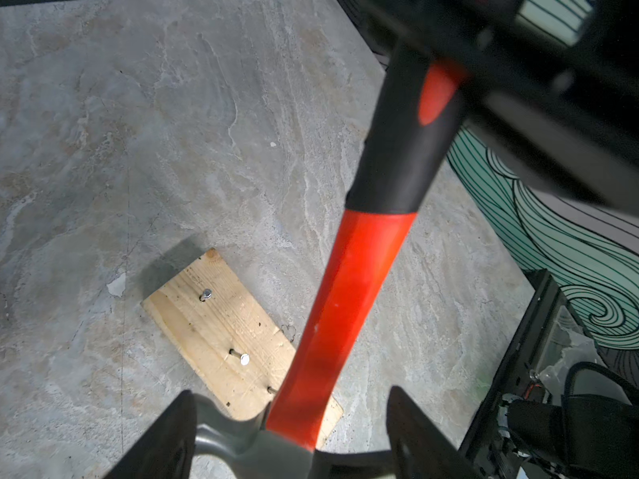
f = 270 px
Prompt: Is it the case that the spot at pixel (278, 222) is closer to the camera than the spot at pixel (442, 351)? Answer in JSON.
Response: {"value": true}

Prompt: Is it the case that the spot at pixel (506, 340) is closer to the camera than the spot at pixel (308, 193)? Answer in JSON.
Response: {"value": false}

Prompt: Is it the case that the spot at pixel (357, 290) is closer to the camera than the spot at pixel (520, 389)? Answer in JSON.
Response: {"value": true}

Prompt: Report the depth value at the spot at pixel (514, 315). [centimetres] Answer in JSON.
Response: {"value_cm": 50.5}

